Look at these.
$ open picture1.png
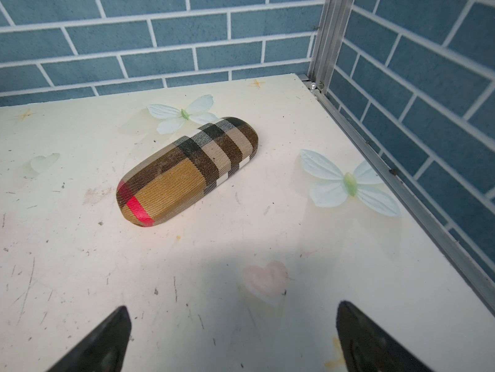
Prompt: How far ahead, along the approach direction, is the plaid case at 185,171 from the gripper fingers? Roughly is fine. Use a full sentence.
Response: Projected onto the approach axis, the distance from the fingertips to the plaid case at 185,171 comes to 13cm.

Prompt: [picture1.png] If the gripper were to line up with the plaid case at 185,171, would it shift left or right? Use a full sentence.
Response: Relative to the gripper, the plaid case at 185,171 is on the left.

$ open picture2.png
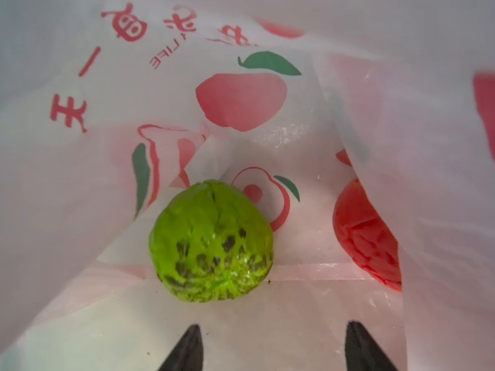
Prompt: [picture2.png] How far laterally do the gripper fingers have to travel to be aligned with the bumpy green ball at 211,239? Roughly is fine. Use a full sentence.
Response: Lining my fingers up with the bumpy green ball at 211,239 takes a sideways move of 3cm to the left.

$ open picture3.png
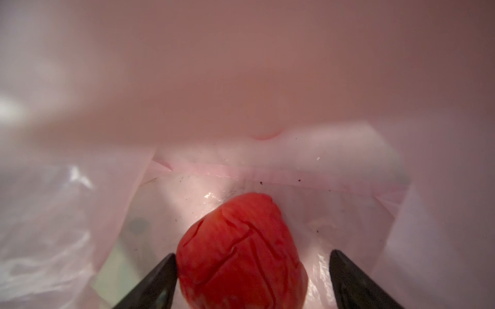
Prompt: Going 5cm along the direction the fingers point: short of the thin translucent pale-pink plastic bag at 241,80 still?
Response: yes

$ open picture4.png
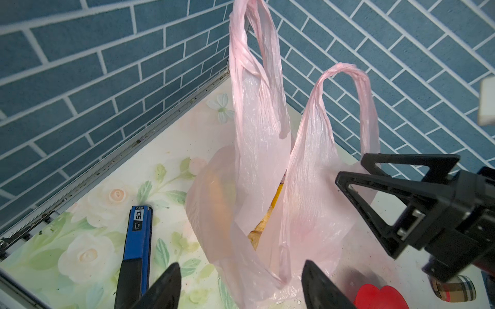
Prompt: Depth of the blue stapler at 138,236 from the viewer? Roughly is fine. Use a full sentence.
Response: The depth of the blue stapler at 138,236 is 28cm.

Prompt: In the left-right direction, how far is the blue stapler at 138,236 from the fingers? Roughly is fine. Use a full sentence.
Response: The sideways correction needed to align the end effector with the blue stapler at 138,236 is 16cm to the left.

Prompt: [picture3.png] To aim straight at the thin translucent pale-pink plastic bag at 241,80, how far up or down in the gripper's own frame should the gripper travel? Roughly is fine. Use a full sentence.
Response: In the tool frame, the up-or-down offset from the tool line to the thin translucent pale-pink plastic bag at 241,80 is 8cm up.

